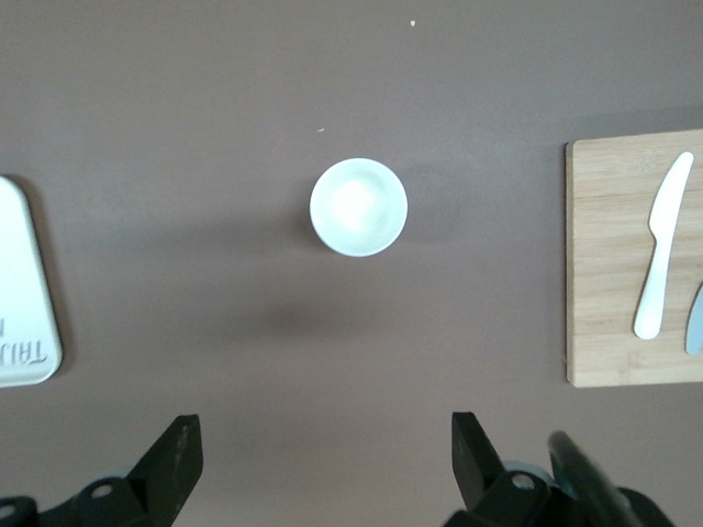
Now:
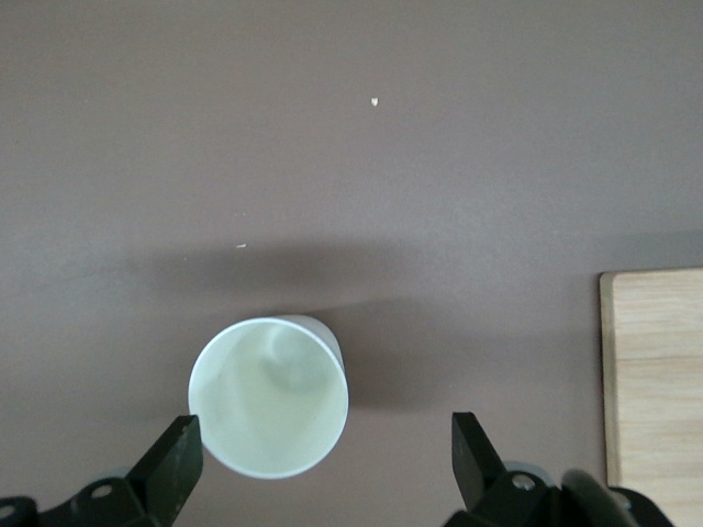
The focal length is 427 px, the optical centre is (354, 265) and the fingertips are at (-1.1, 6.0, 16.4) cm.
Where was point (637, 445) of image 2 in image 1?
[585, 254]
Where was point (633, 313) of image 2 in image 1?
[585, 166]
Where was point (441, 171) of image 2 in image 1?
[458, 73]
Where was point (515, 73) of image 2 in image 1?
out of view
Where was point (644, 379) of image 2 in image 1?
[591, 210]
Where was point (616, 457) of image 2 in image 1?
[571, 261]
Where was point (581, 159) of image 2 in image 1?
[557, 62]
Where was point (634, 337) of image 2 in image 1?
[586, 183]
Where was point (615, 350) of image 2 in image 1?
[573, 192]
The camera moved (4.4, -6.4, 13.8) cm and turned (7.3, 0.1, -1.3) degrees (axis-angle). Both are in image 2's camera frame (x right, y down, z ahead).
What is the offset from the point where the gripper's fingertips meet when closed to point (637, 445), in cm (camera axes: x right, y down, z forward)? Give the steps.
Same point in image 1: (585, 254)
Lens distortion: small
Corrected for the turn = (585, 254) rotated by (-7.3, -0.1, 1.3) degrees = (585, 314)
Disparity in y = 314 - 445 = -131 px
Pixels from centre = 314 - 265 = 49 px
Depth = (focal length * move down - pixels from centre * move ahead) / disparity = (427 * (-6.4) - 49 * 13.8) / (-131) = (-2732.8 - 676.2) / (-131) = -3409 / (-131) = 26.0 cm
Right of the camera ~ 17.5 cm
Down from the camera ~ 11.1 cm
From the fingertips = (right, down, depth) - fingertips = (17.5, 11.1, 26.0) - (-1.1, 6.0, 16.4) = (18.6, 5.1, 9.6) cm
Between the fingers? no
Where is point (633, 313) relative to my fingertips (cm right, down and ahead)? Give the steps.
Same point in image 1: (585, 166)
Lens distortion: small
Corrected for the turn = (585, 166) rotated by (-7.3, -0.1, 1.3) degrees = (581, 227)
Disparity in y = 227 - 313 = -86 px
Pixels from centre = 227 - 265 = -38 px
Depth = (focal length * move down - pixels from centre * move ahead) / disparity = (427 * (-6.4) - (-38) * 13.8) / (-86) = (-2732.8 - (-524.4)) / (-86) = -2208.4 / (-86) = 25.7 cm
Right of the camera ~ 17.0 cm
Down from the camera ~ 2.9 cm
From the fingertips = (right, down, depth) - fingertips = (17.0, 2.9, 25.7) - (-1.1, 6.0, 16.4) = (18.1, -3.1, 9.3) cm
Between the fingers? no
